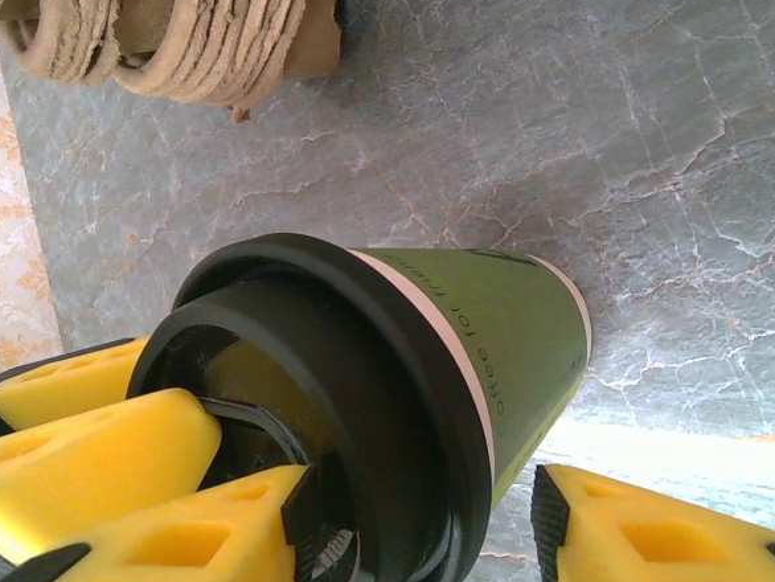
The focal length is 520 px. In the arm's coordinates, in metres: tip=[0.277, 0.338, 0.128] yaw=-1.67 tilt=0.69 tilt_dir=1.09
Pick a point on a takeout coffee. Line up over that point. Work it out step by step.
Takeout coffee: at (504, 330)
Going straight down, the gripper lands at: (427, 486)
Gap right in the image: about -0.007 m (measured parallel to the ground, though from here the point appears right of the landing spot)
Gap up in the image: about 0.018 m
Image right, in the arm's axes = (cos(yaw), sin(yaw)) = (cos(-1.67), sin(-1.67)) = (-0.099, -0.995)
Image up, in the arm's axes = (-sin(yaw), cos(yaw)) = (0.995, -0.099)
Move = gap right * image right + gap up * image up = -0.007 * (-0.099, -0.995) + 0.018 * (0.995, -0.099) = (0.019, 0.005) m
New position = tip + move = (0.277, 0.338) + (0.019, 0.005) = (0.296, 0.343) m
Distance to move = sqrt(0.019^2 + 0.005^2) = 0.01965 m
Already lined up (within 0.02 m)? 0.01965 < 0.02, so yes
